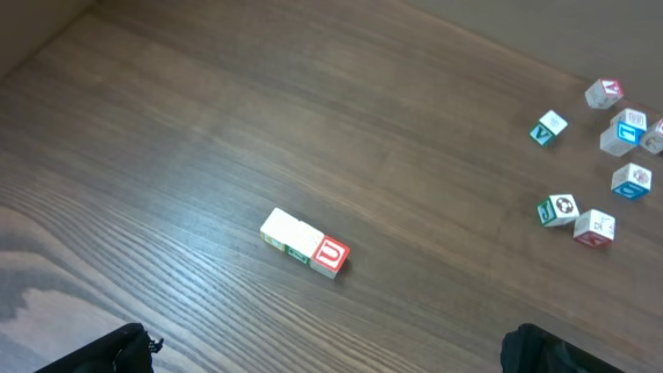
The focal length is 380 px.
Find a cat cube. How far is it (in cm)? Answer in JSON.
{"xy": [631, 178], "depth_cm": 47.3}
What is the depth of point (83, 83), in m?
0.470
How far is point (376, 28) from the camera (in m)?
0.568
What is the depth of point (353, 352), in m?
0.380
